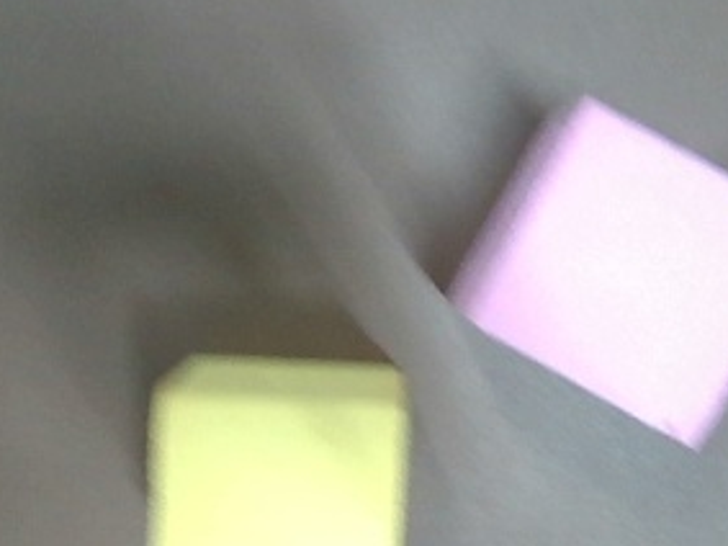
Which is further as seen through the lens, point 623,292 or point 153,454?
point 153,454

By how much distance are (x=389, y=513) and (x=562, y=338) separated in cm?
5.8

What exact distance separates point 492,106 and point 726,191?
0.080m

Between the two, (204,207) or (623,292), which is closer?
(623,292)

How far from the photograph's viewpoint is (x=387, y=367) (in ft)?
0.973

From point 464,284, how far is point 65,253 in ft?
0.389

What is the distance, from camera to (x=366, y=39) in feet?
0.954

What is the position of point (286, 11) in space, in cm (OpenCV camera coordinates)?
(-2.3, -7.4, 29.0)

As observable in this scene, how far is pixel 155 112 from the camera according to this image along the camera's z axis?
0.292 m

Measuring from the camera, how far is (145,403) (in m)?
0.297

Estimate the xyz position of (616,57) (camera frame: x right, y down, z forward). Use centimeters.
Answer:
(7.0, -6.0, 29.2)

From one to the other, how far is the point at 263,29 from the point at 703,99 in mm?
126

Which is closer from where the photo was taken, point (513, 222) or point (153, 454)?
point (513, 222)

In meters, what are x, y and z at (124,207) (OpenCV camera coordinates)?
(-0.071, -0.019, 0.293)

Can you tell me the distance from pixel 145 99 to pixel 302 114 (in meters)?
0.046

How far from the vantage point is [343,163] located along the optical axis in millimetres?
293

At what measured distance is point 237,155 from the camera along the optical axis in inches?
11.53

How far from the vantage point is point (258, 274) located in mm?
295

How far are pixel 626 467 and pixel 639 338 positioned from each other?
0.254 ft

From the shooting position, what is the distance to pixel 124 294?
11.62 inches

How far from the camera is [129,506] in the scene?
300 millimetres
